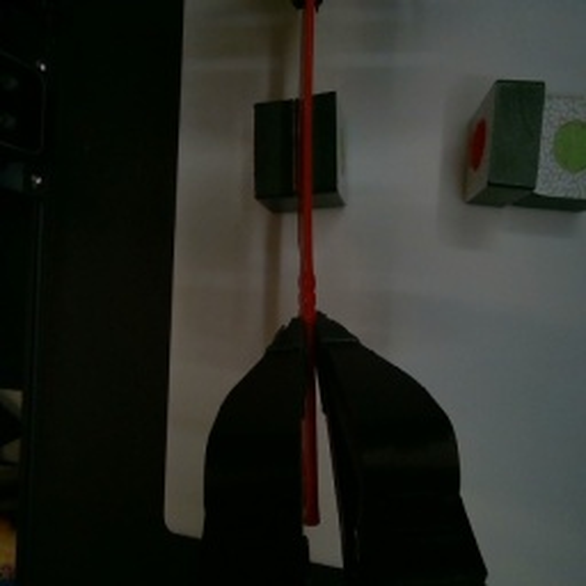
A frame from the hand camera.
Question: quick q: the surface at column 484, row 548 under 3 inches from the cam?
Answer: nope

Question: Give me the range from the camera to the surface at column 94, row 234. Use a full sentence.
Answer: Measured from the camera, the surface at column 94, row 234 is 9.2 inches away.

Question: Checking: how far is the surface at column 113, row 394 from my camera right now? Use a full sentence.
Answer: The depth of the surface at column 113, row 394 is 9.2 inches.

